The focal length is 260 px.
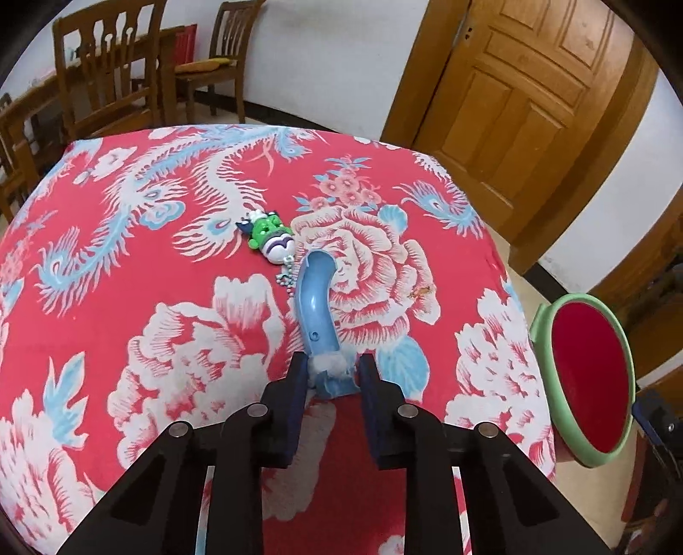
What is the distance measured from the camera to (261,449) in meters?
0.067

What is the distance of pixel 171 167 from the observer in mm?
200

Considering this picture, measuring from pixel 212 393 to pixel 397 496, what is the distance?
106mm

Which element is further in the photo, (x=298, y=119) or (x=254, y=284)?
(x=298, y=119)

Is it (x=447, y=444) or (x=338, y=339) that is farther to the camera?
(x=338, y=339)

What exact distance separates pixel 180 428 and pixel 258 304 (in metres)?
0.088

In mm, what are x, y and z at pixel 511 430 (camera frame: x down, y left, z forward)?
(92, -117, 128)

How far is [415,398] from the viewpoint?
132 millimetres

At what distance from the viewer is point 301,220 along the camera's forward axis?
7.40 inches

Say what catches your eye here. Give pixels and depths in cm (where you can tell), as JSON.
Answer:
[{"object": "toy", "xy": [268, 239], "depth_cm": 15.1}, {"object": "counter", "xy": [107, 299]}]

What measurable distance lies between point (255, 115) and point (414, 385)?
188.0 cm

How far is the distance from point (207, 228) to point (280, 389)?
0.428 ft

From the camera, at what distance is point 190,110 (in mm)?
1021

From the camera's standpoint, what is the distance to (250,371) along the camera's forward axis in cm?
12.3

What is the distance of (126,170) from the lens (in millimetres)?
188

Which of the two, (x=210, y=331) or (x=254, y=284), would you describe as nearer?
(x=210, y=331)

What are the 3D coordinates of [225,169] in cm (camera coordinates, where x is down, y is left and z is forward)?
(-11.3, 10.1, 20.9)

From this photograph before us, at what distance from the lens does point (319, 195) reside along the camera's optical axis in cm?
20.9
